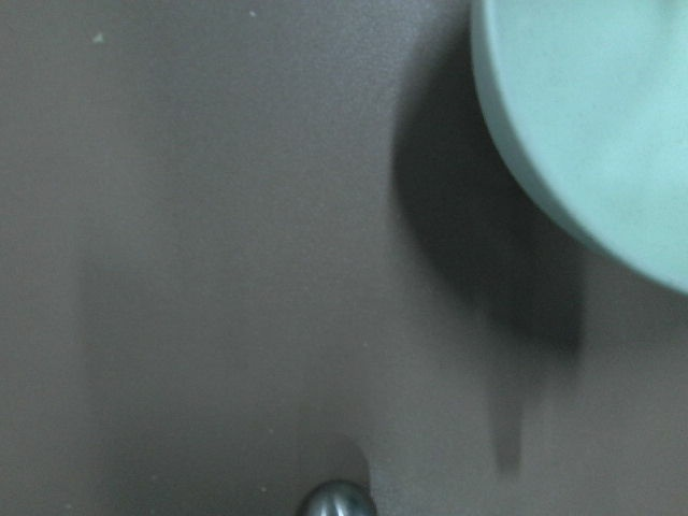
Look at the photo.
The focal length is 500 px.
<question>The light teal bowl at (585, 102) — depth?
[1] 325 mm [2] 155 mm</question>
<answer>[2] 155 mm</answer>
